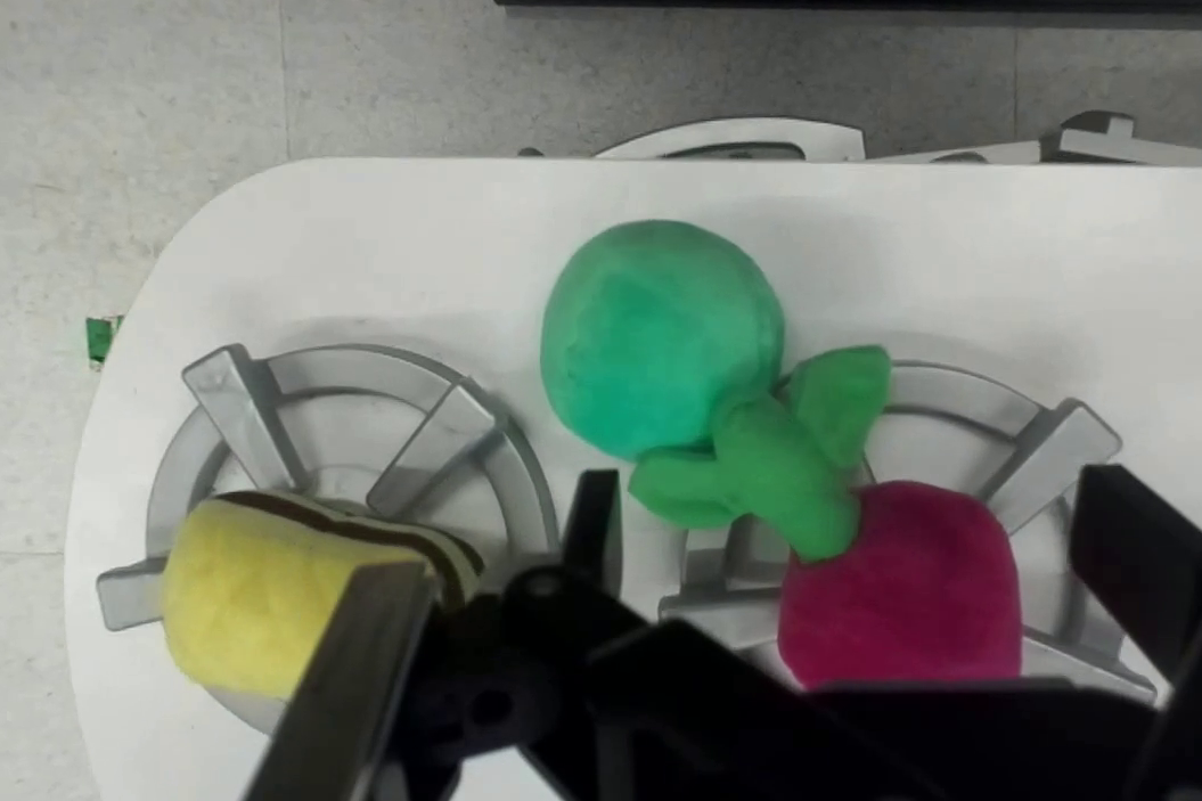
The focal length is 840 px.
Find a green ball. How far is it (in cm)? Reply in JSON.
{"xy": [663, 311], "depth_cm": 22.2}
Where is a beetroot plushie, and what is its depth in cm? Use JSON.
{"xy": [901, 611], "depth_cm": 20.0}
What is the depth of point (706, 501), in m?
0.23
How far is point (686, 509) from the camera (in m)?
0.24
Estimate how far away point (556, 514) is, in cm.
28.1
